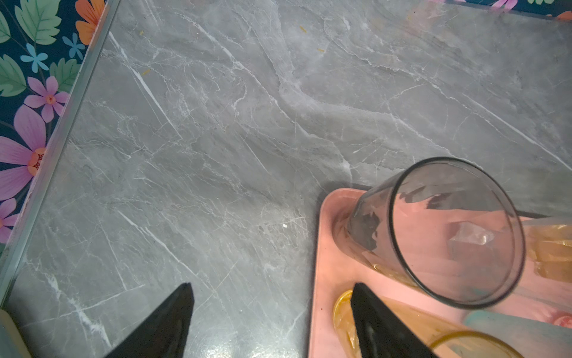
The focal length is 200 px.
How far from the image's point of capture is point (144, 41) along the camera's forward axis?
30.8 centimetres

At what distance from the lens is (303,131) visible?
28.7 centimetres

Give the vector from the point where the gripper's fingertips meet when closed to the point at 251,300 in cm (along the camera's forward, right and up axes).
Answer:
(14.0, -2.6, -7.9)

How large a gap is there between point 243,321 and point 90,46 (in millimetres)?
477

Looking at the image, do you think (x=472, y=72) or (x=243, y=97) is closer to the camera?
(x=243, y=97)

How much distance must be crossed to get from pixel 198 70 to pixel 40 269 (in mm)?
303

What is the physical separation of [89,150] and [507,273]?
1.371ft

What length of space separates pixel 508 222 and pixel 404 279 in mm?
73

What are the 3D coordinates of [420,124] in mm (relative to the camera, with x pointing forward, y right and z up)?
(299, 218, 79)

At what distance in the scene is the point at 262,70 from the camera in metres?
0.307

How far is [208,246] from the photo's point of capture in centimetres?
24.5

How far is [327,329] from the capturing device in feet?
0.750

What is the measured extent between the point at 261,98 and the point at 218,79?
7.0cm

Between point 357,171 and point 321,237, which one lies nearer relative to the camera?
point 321,237

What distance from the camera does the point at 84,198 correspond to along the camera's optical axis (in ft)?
0.823

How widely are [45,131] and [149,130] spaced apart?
7.27 inches

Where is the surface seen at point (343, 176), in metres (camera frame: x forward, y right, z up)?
(0.275, 0.094, 0.005)

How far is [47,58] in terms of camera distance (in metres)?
0.301

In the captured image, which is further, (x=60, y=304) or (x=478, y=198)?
(x=60, y=304)

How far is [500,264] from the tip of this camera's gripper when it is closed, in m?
0.141

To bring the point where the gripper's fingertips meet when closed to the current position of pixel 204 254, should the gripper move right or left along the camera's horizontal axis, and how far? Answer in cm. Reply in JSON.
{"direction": "left", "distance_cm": 8.4}

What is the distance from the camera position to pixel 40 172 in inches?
10.30

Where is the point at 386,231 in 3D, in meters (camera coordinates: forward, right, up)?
(0.119, 0.066, -0.028)

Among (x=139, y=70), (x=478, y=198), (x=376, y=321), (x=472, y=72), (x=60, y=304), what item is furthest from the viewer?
(x=472, y=72)

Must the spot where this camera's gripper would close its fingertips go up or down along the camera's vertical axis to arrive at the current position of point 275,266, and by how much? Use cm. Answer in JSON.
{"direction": "down", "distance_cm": 4.7}

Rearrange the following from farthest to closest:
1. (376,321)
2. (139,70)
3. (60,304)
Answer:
(139,70)
(60,304)
(376,321)

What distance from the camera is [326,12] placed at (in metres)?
0.339
